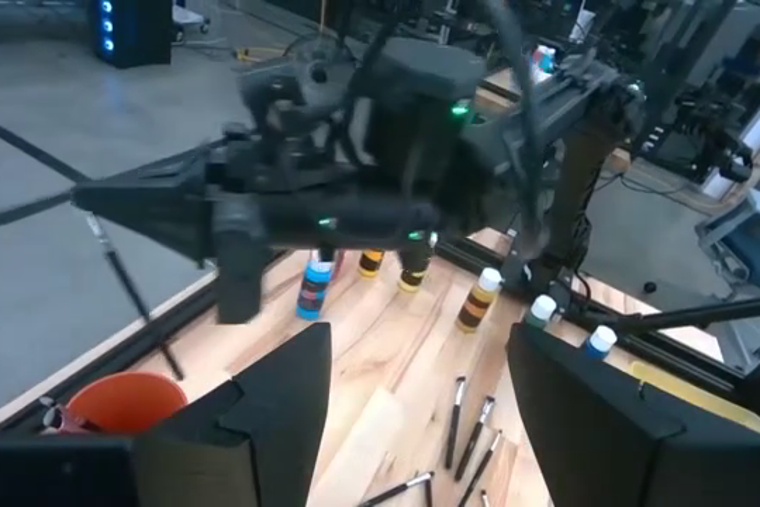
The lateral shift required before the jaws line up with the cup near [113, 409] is 8.7 inches to the left.
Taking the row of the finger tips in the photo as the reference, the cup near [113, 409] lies below it.
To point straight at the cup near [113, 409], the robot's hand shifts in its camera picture down.
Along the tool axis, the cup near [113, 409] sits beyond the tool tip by 7.4 inches.
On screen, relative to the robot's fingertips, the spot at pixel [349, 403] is lower.
